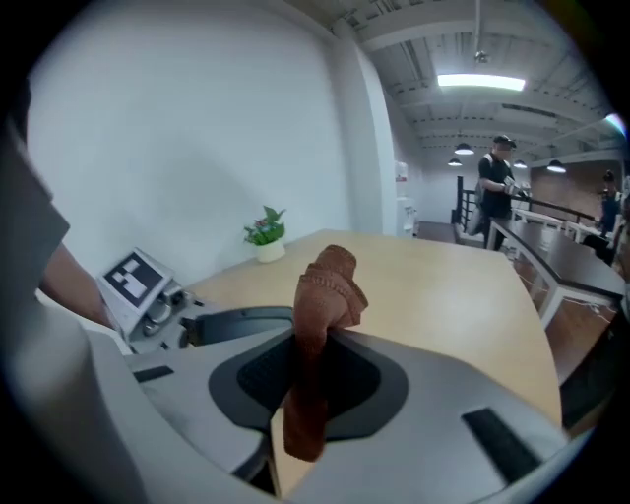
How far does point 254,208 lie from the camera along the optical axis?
663 mm

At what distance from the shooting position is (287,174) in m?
0.764

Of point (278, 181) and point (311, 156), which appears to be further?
point (311, 156)

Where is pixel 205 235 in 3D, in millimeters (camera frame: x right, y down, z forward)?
(-449, -62, 522)

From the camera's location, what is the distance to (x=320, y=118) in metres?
0.859

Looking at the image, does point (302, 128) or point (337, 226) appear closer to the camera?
point (302, 128)

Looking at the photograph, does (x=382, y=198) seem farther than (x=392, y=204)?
No

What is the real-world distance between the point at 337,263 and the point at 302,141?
0.974 m

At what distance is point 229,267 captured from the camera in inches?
24.16

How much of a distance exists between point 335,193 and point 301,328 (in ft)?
3.677

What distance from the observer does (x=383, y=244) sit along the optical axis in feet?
2.060

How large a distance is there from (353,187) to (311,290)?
135.4cm

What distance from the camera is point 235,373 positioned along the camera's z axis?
0.045 m

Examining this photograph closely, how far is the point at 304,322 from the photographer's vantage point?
3.67 inches

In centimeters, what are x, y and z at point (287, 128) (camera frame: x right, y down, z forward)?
(-15.7, -70.6, 70.2)

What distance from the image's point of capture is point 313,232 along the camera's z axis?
94.9 centimetres

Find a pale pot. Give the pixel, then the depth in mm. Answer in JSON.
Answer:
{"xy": [270, 253], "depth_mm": 596}

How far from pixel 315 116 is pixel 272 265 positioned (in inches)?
41.01
